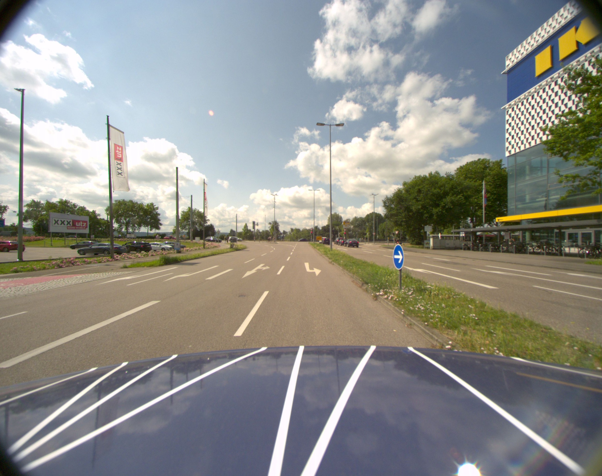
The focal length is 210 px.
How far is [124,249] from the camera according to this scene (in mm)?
25487

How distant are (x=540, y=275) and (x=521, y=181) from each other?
1370 inches

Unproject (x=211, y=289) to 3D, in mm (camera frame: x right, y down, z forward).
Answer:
(-3198, 1731, 7481)

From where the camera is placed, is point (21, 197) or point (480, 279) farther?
point (21, 197)

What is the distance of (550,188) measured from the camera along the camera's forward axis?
96.9 ft

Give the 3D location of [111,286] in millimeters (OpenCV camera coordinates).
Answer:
(-7981, 1931, 8839)

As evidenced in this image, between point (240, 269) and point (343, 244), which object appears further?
point (343, 244)

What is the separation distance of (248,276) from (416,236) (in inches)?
2052

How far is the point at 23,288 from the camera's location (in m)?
8.61

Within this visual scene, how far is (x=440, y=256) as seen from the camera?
20507mm

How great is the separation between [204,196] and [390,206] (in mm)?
29560

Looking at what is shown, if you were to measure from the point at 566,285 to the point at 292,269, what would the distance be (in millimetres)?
10804

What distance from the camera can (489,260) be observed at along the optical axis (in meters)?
16.3

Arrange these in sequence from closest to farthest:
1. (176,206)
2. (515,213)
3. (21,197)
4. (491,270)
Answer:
(491,270) < (21,197) < (176,206) < (515,213)

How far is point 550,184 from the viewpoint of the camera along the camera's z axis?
2964 centimetres

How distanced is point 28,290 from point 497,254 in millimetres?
32547

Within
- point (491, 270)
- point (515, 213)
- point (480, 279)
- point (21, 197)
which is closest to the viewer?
point (480, 279)

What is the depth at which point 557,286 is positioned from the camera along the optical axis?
7.30 metres

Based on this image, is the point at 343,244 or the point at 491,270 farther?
the point at 343,244

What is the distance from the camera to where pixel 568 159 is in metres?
15.2

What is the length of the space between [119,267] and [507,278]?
20.9m

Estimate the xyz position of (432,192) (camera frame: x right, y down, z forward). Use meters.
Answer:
(17.57, -6.38, 28.42)

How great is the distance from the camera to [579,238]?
2721cm
